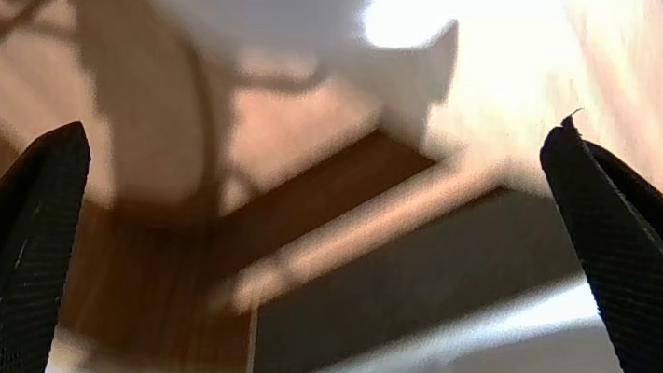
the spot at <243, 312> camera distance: 29.7 cm
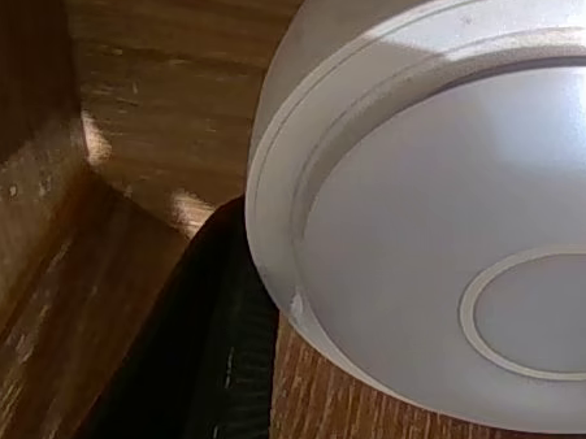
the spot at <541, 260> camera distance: 8.4 cm
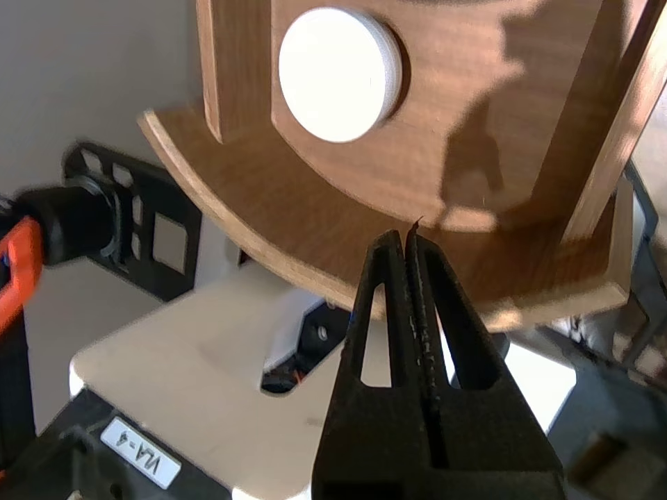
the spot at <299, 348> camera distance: 43.8 cm
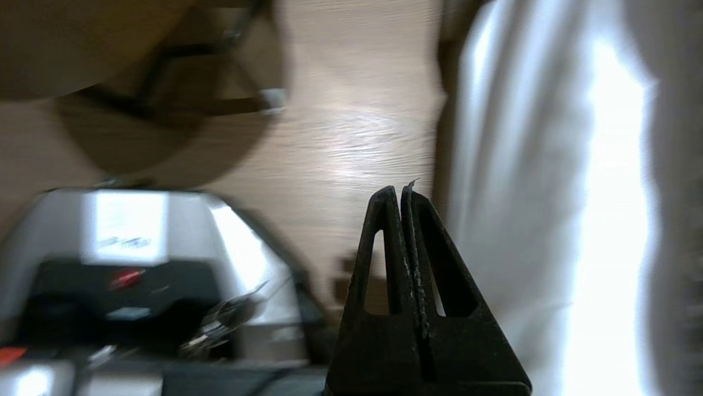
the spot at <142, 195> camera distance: 58.6 cm
